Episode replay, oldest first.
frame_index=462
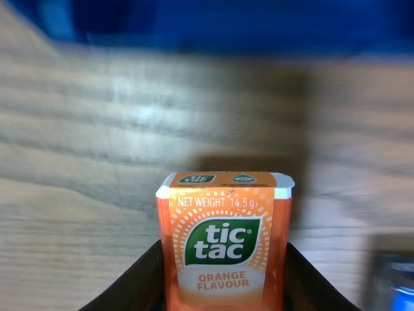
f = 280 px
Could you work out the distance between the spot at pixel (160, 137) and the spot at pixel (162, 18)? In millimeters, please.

44 mm

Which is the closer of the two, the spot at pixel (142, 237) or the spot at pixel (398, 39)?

the spot at pixel (398, 39)

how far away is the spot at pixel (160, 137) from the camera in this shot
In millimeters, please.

113 mm

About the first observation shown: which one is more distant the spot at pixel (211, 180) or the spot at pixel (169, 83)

the spot at pixel (169, 83)

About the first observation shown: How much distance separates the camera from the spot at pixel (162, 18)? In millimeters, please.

103 mm

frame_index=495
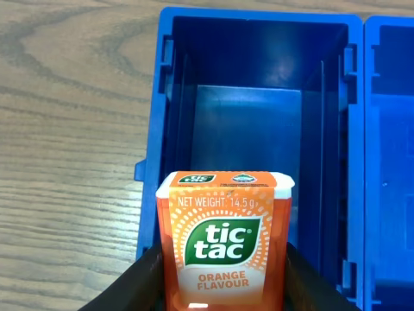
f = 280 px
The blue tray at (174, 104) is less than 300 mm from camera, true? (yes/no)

yes

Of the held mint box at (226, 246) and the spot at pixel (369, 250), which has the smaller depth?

the held mint box at (226, 246)

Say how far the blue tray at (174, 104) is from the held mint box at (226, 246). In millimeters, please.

88 mm

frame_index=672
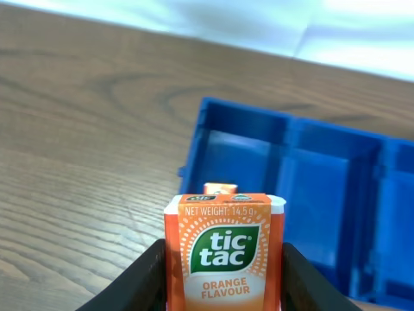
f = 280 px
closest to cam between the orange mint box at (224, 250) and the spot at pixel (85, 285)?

the orange mint box at (224, 250)

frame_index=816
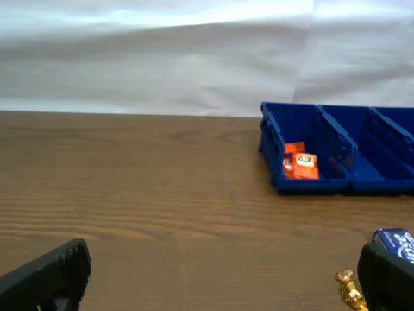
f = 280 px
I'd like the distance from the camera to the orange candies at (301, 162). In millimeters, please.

406 mm

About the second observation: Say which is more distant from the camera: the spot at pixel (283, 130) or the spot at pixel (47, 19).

the spot at pixel (47, 19)

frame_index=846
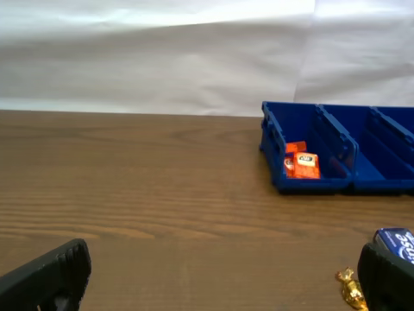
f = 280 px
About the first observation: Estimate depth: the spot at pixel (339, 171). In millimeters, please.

110 mm

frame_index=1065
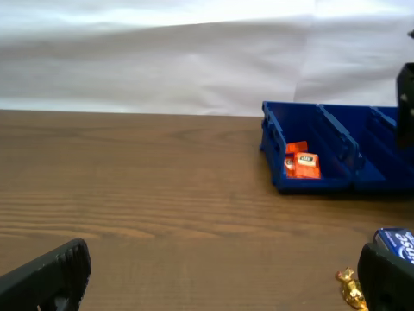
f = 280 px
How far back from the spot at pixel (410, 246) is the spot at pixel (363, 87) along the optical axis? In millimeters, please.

301 mm

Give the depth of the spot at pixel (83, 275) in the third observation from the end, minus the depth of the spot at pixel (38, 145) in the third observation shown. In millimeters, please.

-270 mm

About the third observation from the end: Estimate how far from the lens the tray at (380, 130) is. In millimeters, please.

447 mm

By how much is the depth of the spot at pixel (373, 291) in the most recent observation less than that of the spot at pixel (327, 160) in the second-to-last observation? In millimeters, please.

340 mm

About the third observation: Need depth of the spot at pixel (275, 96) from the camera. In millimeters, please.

378 mm

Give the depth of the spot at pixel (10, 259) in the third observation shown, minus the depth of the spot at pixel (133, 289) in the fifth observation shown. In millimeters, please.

67 mm

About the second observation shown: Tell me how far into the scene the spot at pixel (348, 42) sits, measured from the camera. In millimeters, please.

126 mm

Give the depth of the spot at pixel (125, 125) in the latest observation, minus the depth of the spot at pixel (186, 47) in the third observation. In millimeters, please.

169 mm

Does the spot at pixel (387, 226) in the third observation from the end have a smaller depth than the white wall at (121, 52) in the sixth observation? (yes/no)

yes

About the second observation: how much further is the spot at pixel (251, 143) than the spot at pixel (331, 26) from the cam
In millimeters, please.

72 mm

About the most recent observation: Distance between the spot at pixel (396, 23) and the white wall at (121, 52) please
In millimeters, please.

537 mm

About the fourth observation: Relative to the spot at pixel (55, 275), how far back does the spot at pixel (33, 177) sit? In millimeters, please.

328 mm

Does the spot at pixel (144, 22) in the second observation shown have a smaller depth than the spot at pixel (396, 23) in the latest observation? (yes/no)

yes

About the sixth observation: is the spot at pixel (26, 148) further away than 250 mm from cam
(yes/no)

yes

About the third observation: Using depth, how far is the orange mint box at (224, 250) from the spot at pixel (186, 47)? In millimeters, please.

370 mm

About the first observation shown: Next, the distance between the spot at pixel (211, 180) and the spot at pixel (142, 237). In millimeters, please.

58 mm

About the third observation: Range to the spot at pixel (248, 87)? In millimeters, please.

382 mm

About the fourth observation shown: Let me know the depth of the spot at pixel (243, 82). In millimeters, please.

582 mm

